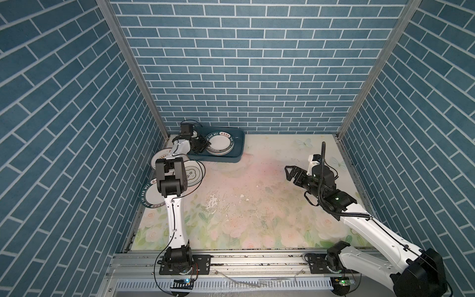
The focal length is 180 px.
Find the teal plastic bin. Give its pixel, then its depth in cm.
(237, 133), 120.3 cm
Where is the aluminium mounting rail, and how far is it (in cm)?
(234, 272), 74.3 cm
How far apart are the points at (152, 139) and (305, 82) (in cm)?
95.7
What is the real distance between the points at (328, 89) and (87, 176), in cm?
117.8
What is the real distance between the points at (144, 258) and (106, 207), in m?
0.27
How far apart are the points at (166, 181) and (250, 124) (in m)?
0.72
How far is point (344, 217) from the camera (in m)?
0.54
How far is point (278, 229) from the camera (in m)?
0.85
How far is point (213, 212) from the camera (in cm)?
90.0
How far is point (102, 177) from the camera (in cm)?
71.1
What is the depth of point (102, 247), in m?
0.71
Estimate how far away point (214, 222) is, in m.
0.87
